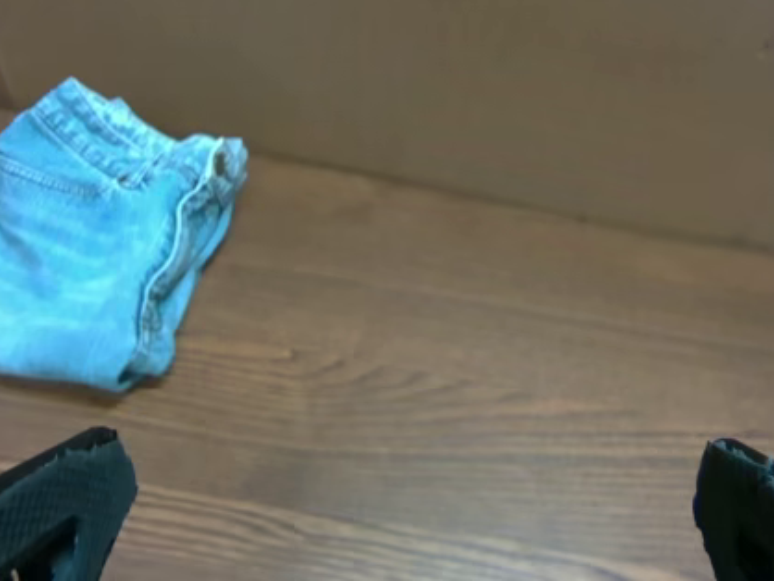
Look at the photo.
The denim at <36, 287> sits on which side of the fingers, left or right?
Answer: The denim at <36, 287>? left.
After a 50 centimeters push forward along its pointing axis, is the end effector still shy of the denim at <36, 287>? (Y/N)
Answer: N
